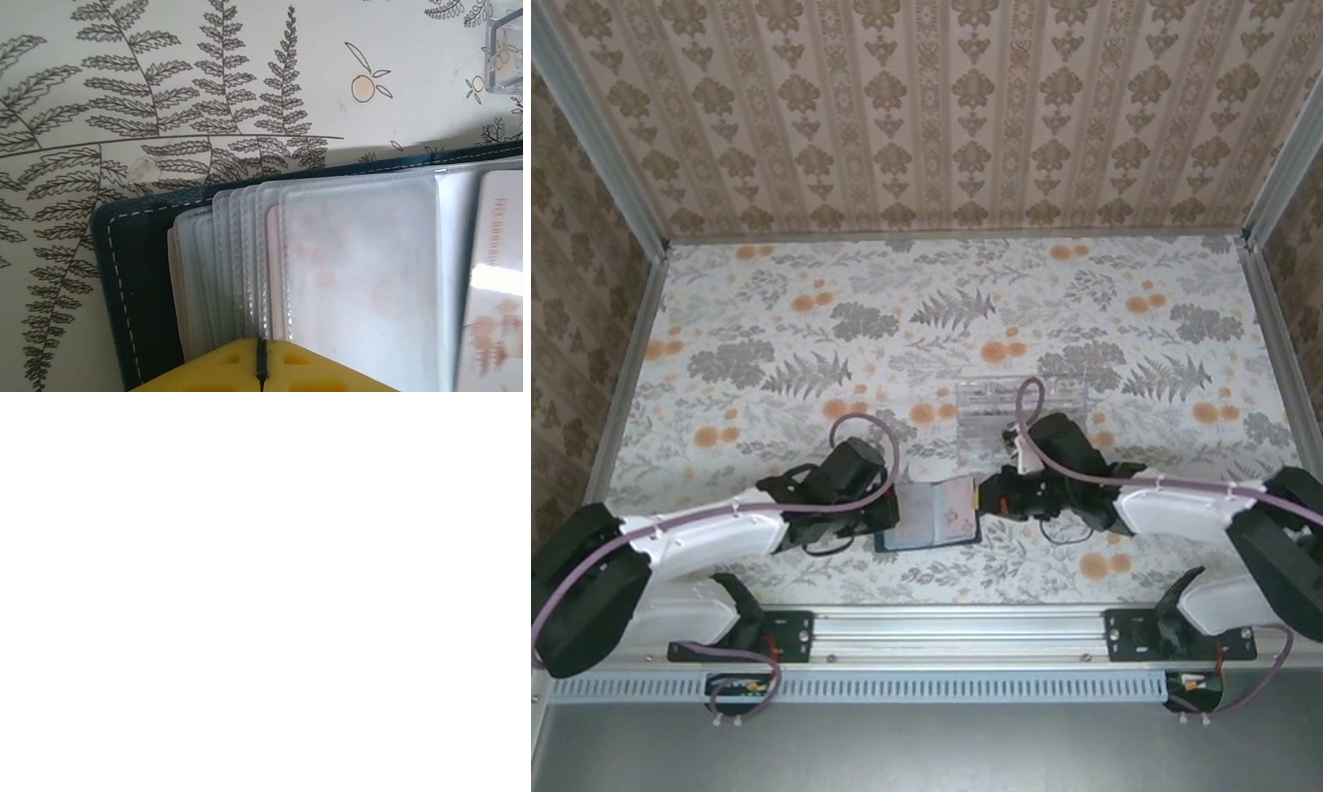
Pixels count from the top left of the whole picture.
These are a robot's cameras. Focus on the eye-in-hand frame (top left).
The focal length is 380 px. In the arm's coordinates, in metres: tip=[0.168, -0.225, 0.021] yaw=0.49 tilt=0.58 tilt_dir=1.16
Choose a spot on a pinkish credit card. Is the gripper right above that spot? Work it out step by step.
Pinkish credit card: at (514, 297)
Where the gripper would land: (242, 342)
Error right in the picture: about 0.079 m
Error up in the picture: about 0.006 m
Picture right, in the arm's axes = (cos(yaw), sin(yaw)) = (cos(0.49), sin(0.49)) = (0.882, 0.471)
Picture up, in the arm's axes = (-sin(yaw), cos(yaw)) = (-0.471, 0.882)
Move = error right * picture right + error up * picture up = 0.079 * (0.882, 0.471) + 0.006 * (-0.471, 0.882) = (0.067, 0.043) m
Goal = tip + move = (0.168, -0.225) + (0.067, 0.043) = (0.235, -0.182) m
Distance to move = sqrt(0.067^2 + 0.043^2) = 0.080 m
Lined up (within 0.02 m)? 0.080 >= 0.02, so no
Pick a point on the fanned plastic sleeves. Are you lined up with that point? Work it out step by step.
Fanned plastic sleeves: at (232, 268)
Where the gripper would land: (242, 342)
Error right in the picture: about -0.007 m
Error up in the picture: about 0.024 m
Picture right, in the arm's axes = (cos(yaw), sin(yaw)) = (cos(0.49), sin(0.49)) = (0.882, 0.471)
Picture up, in the arm's axes = (-sin(yaw), cos(yaw)) = (-0.471, 0.882)
Move = error right * picture right + error up * picture up = -0.007 * (0.882, 0.471) + 0.024 * (-0.471, 0.882) = (-0.017, 0.018) m
Goal = tip + move = (0.168, -0.225) + (-0.017, 0.018) = (0.151, -0.207) m
Distance to move = sqrt((-0.017)^2 + 0.018^2) = 0.025 m
Lined up (within 0.02 m)? 0.025 >= 0.02, so no
